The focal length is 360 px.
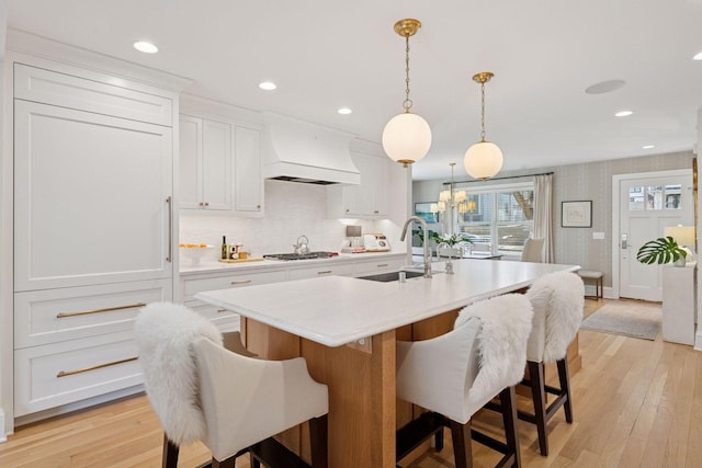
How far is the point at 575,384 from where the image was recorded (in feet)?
9.45

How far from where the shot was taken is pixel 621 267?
6.10 meters

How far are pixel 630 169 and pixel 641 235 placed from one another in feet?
3.59

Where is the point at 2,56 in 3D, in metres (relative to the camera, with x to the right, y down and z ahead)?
(-2.03, -1.04, 2.12)

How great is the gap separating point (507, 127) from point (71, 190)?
13.8 ft

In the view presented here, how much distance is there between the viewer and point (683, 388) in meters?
2.79

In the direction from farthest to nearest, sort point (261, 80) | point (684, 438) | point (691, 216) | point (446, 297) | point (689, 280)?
point (691, 216) > point (689, 280) > point (261, 80) > point (684, 438) > point (446, 297)

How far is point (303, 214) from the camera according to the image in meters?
4.46

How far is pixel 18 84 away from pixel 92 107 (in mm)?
375

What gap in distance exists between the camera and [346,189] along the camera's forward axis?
453 cm

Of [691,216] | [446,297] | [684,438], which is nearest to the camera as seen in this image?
[446,297]

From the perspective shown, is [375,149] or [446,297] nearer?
[446,297]

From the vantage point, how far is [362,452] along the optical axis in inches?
56.0

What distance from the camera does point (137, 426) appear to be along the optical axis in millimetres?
2277

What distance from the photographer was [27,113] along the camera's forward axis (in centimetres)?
222

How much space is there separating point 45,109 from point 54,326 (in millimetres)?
1379

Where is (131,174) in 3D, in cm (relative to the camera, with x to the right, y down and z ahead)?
(-158, -43, 261)

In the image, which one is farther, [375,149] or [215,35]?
[375,149]

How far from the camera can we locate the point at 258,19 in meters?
2.02

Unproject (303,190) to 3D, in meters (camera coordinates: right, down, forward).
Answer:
(-0.59, -0.54, 4.45)

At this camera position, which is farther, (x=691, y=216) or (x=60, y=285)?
(x=691, y=216)

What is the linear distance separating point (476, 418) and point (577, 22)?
248 cm

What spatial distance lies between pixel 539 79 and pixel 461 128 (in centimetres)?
143
